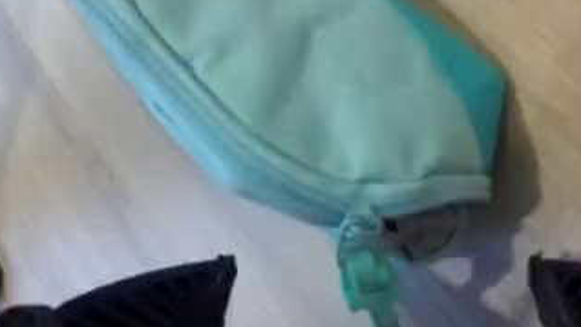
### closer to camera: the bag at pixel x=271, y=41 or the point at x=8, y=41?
The bag at pixel x=271, y=41.

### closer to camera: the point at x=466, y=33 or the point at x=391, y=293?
The point at x=391, y=293.

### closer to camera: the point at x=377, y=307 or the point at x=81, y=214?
The point at x=377, y=307.

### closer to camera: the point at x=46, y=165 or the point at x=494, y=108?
The point at x=494, y=108.

